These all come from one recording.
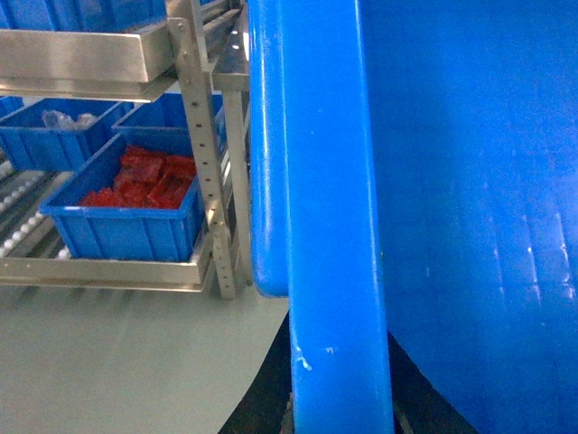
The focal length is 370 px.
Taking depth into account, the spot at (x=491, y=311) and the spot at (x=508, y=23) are 19.2 cm apart.
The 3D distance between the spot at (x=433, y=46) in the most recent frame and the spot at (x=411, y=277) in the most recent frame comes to 15.5 cm.
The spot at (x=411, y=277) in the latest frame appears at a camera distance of 21.6 cm.
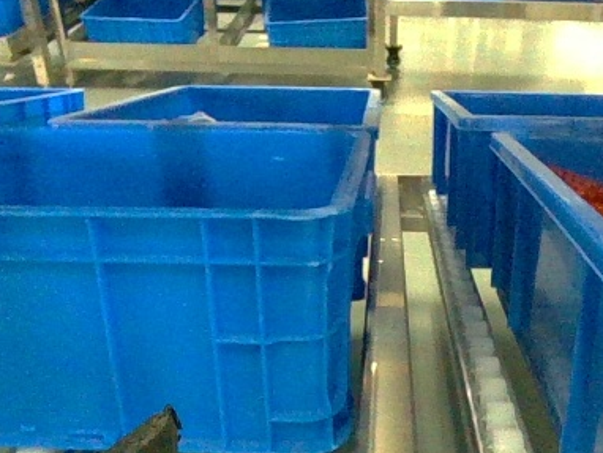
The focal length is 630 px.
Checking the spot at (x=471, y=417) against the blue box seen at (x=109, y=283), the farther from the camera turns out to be the spot at (x=471, y=417).
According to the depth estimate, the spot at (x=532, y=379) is 54.5 cm from the camera.
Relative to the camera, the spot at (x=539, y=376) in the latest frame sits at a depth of 48.6 cm.
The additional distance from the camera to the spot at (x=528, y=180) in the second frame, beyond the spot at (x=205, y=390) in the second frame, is 9.0 cm.
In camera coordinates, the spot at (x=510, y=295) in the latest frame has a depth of 56.6 cm.
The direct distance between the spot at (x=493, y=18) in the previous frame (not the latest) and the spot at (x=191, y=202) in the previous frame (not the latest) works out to 82.1 cm.
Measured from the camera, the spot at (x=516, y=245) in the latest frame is 54.5 cm away.
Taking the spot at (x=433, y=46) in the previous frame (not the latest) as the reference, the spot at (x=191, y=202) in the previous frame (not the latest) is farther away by 70.8 cm.
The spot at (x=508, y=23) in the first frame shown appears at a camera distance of 24.5 cm.
